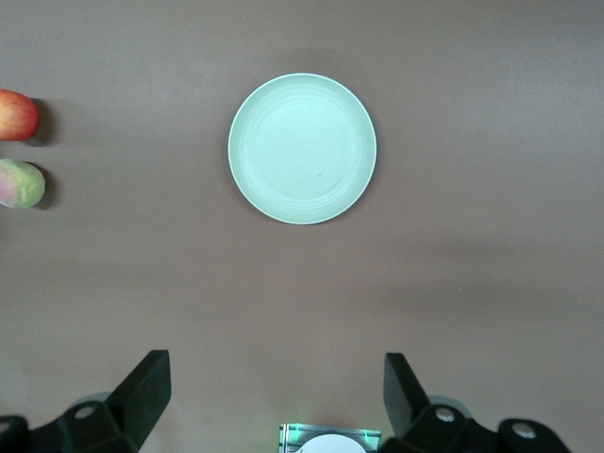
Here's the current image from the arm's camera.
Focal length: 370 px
relative to the green plate @ [302, 149], is the peach left or right in the picture?
[1] left [2] right
Answer:
1
To get the peach to the red-orange fruit @ [13, 113], which way does it have to go in the frame: down or up?
[1] down [2] up
Answer:
2
To bring the green plate @ [302, 149] to the red-orange fruit @ [13, 113], is the motion to the right or to the left in the image?
[1] left [2] right
Answer:
1
Does the green plate @ [302, 149] come in wider than 9 centimetres?
[1] No [2] Yes
Answer:
2
